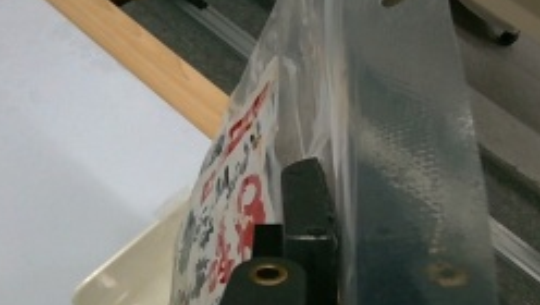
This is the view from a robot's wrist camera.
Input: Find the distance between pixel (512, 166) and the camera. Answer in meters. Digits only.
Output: 1.39
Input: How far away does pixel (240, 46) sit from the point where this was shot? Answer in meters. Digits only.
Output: 1.45
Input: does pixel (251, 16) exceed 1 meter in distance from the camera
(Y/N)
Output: Y.
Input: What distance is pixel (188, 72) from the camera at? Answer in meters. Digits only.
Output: 0.56
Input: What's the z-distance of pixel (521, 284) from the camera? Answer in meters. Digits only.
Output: 1.17
